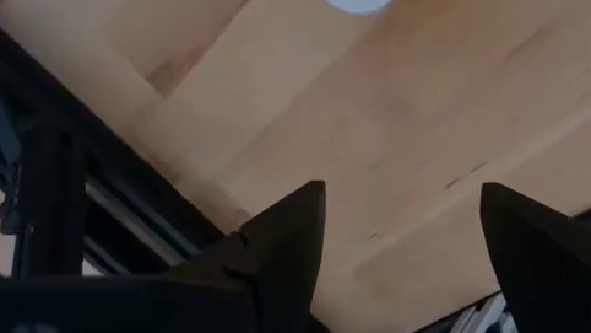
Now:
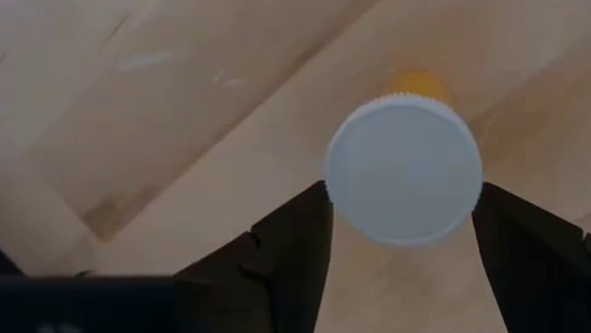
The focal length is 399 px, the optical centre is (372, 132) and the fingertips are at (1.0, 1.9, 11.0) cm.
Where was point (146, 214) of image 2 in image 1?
[193, 74]
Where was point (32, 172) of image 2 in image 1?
[107, 45]
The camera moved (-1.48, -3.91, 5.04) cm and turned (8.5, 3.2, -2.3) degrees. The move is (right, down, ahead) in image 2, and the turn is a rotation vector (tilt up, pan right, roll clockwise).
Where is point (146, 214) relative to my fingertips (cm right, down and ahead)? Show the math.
Match in image 1: (193, 74)
Lens distortion: small
Without the rotation = (193, 74) rotated by (-8.5, -3.2, 2.3) degrees = (169, 125)
Shift in y = 125 − 214 = -89 px
Pixels from centre = 125 − 132 = -7 px
Depth = (focal length × move down − pixels from centre × move ahead) ÷ shift = (399 × (-3.91) − (-7) × 5.04) ÷ (-89) = (-1560.09 − (-35.28)) ÷ (-89) = -1524.81 ÷ (-89) = 17.1 cm
Right of the camera = (x − centre x) × depth ÷ focal length = (146 − 372) × 17.1 ÷ 399 = -9.7 cm
Down from the camera = (y − centre y) × depth ÷ focal length = (214 − 132) × 17.1 ÷ 399 = 3.5 cm
From the fingertips = (right, down, depth) − fingertips = (-9.7, 3.5, 17.1) − (1.0, 1.9, 11.0) = (-10.7, 1.6, 6.1) cm
Between the fingers? no
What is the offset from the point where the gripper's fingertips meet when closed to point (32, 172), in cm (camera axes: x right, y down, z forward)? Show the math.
Match in image 1: (107, 45)
Lens distortion: small
Without the rotation = (107, 45) rotated by (-8.5, -3.2, 2.3) degrees = (83, 92)
Shift in y = 92 − 172 = -80 px
Pixels from centre = 92 − 132 = -40 px
Depth = (focal length × move down − pixels from centre × move ahead) ÷ shift = (399 × (-3.91) − (-40) × 5.04) ÷ (-80) = (-1560.09 − (-201.6)) ÷ (-80) = -1358.49 ÷ (-80) = 17.0 cm
Right of the camera ≈ -14.7 cm
Down from the camera ≈ 1.7 cm
From the fingertips = (right, down, depth) − fingertips = (-14.7, 1.7, 17.0) − (1.0, 1.9, 11.0) = (-15.7, -0.2, 6.0) cm
Between the fingers? no
